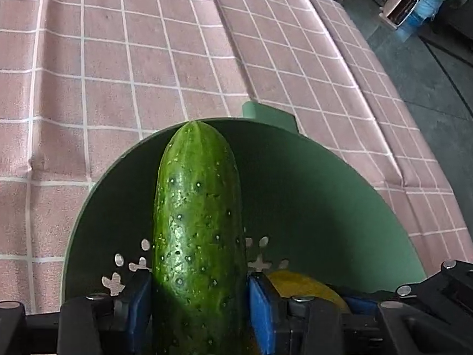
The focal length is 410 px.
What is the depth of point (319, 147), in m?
0.219
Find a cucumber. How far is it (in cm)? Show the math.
Position in the image: (200, 266)
Opposite edges: (152, 256), (245, 256)
Apparent size = 245 - 152 = 93 px
Real size: about 3.2 cm
Distance = focal length * real size / apparent size = 410 * 3.2 / 93 = 14.1 cm
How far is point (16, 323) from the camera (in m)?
0.083
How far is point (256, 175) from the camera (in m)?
0.227
